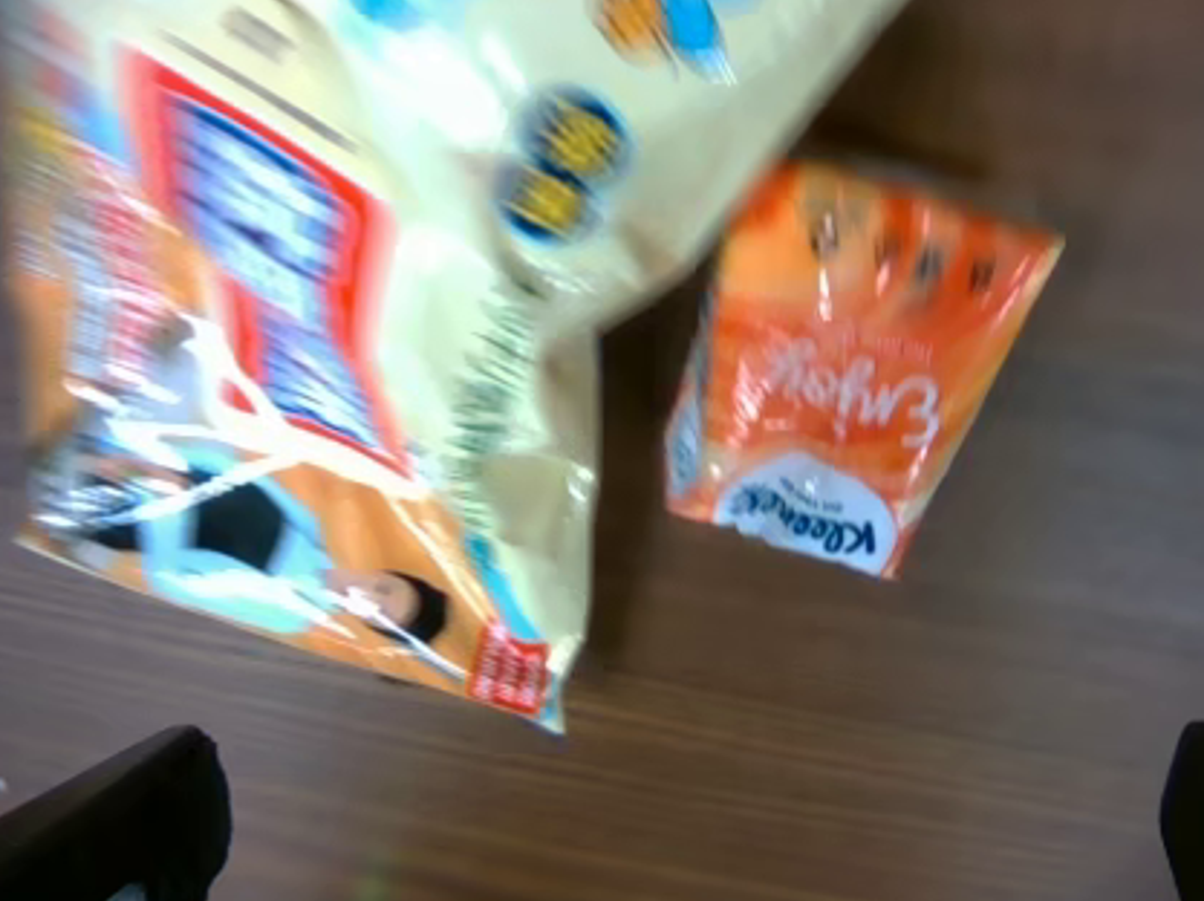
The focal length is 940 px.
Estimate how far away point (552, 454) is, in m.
0.161
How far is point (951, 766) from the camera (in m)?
0.274
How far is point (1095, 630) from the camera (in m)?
0.236
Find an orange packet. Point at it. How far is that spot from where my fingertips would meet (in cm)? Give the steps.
Where the fingertips would meet: at (687, 776), depth ~ 9.5 cm
Orange packet: at (879, 287), depth ~ 15.2 cm
Ahead = object depth - fingertip depth = 15.2 - 9.5 = 5.7 cm
Right of the fingertips ~ 3.0 cm
Down from the fingertips ~ -5.9 cm
Straight-line distance = sqrt(ahead**2 + right**2 + down**2) = sqrt(5.7**2 + 3.0**2 + (-5.9)**2) = 8.7 cm
